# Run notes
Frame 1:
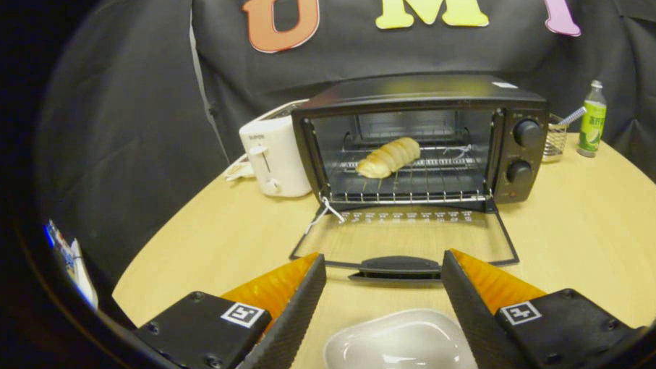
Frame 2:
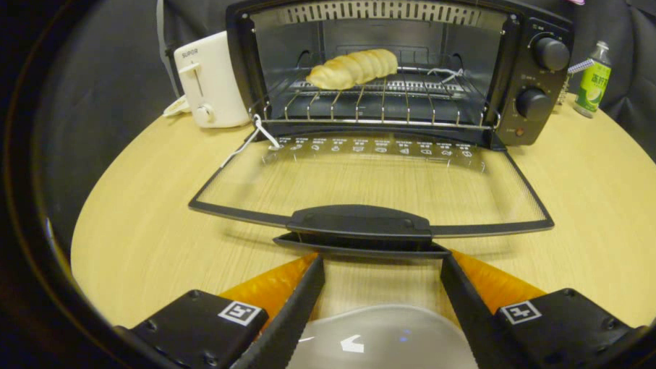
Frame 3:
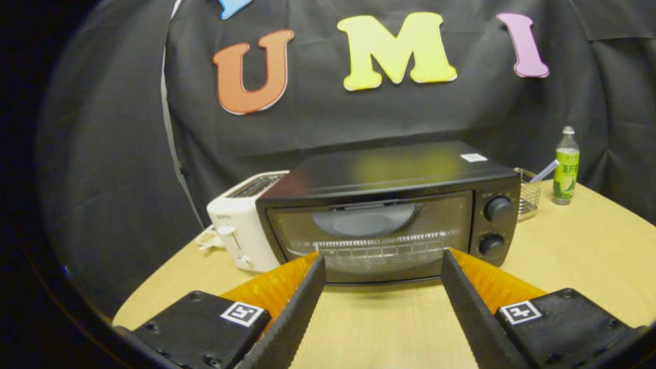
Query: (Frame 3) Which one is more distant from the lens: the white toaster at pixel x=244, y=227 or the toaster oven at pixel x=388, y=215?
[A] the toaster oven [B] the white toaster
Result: [B] the white toaster
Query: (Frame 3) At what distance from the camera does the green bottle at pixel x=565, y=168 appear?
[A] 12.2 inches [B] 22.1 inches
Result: [A] 12.2 inches
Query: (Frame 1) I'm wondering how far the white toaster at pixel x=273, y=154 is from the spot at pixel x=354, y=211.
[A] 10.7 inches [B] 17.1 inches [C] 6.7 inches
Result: [C] 6.7 inches
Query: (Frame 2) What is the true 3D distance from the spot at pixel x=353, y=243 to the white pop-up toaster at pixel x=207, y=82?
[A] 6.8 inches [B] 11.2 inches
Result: [B] 11.2 inches
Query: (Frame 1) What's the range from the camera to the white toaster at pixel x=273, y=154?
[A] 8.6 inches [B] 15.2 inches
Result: [B] 15.2 inches
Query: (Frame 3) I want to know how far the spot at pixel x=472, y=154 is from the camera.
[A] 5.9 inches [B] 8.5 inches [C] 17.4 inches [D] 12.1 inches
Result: [D] 12.1 inches
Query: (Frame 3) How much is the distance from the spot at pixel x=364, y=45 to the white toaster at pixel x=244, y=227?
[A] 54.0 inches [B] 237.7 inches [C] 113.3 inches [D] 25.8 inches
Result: [D] 25.8 inches
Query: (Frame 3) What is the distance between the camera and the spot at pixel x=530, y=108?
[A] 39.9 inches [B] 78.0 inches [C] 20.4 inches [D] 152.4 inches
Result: [C] 20.4 inches
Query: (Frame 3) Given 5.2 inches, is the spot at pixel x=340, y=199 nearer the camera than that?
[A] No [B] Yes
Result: [A] No
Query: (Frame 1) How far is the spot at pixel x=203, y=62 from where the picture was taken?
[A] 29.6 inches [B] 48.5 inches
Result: [A] 29.6 inches
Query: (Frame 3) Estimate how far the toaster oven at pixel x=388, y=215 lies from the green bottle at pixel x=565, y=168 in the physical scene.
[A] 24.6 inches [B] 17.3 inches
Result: [B] 17.3 inches
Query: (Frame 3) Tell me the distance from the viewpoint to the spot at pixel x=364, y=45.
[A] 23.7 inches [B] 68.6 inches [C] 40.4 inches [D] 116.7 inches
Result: [A] 23.7 inches
